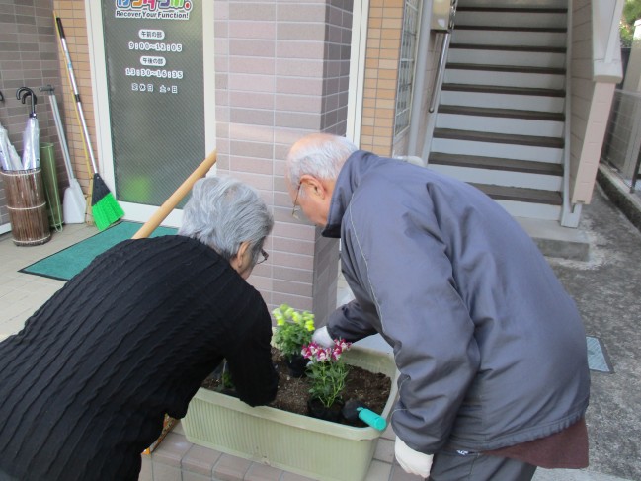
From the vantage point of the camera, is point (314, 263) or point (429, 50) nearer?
point (314, 263)

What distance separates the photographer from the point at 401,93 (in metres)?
4.63

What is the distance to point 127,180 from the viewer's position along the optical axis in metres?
4.73

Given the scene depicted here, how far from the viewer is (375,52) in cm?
405

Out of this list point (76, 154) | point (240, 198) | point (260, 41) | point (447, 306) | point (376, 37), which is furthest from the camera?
point (76, 154)

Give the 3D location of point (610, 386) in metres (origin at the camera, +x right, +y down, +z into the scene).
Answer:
(1.58, 0.80, 2.94)

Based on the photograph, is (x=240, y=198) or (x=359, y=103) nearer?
(x=240, y=198)

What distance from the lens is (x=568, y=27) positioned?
605 cm

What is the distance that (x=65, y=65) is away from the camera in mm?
4549

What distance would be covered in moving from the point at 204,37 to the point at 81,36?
3.68 feet

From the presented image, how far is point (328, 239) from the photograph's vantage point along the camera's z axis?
2.43 m

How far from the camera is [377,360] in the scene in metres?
2.14

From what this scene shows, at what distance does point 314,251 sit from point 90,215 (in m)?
3.19

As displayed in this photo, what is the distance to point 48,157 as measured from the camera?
445 cm

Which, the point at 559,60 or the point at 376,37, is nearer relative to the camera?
the point at 376,37

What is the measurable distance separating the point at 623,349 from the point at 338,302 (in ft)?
5.84

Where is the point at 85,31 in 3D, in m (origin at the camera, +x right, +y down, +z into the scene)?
(-1.91, -1.71, 4.40)

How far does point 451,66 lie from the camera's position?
612 centimetres

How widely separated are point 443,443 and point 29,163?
13.2 ft

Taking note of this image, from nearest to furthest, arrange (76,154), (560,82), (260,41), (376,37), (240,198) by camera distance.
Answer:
(240,198), (260,41), (376,37), (76,154), (560,82)

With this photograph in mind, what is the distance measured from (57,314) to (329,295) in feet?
5.00

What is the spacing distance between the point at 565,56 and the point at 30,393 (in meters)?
6.34

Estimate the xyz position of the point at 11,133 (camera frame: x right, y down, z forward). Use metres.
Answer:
(-2.45, -0.84, 4.28)
